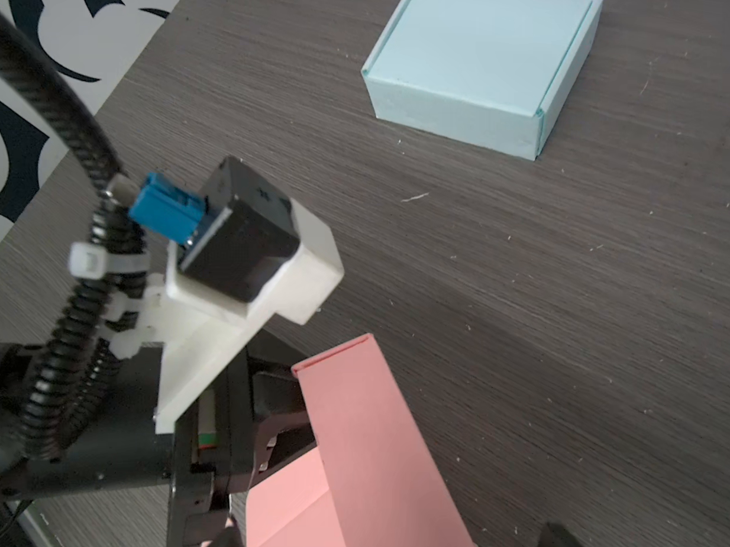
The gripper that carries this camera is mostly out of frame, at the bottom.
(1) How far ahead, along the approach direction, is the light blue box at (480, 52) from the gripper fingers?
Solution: 0.286m.
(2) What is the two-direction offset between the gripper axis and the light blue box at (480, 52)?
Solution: Right: 0.069m, up: 0.121m.
